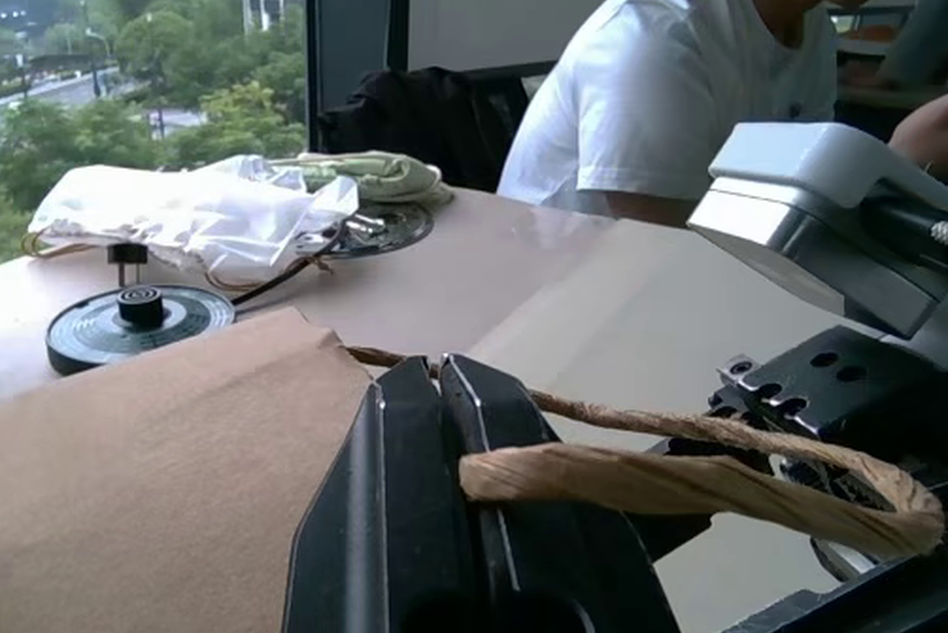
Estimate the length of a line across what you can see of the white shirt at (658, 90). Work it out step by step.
Real span ≈ 34.4 cm
Edges: (501, 183), (765, 28)
Span in the image = √((765 - 501)² + (183 - 28)²) = 306 px
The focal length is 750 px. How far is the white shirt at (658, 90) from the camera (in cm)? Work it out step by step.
Distance from the camera = focal length × real span / span in the image = 750 × 34.4 / 306 = 84.3 cm
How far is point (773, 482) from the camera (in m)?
0.067
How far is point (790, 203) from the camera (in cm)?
12.3
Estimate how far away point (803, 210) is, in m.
0.121
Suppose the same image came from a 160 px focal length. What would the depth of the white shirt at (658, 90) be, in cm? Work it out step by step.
Distance from the camera = focal length × real span / span in the image = 160 × 34.4 / 306 = 18.0 cm
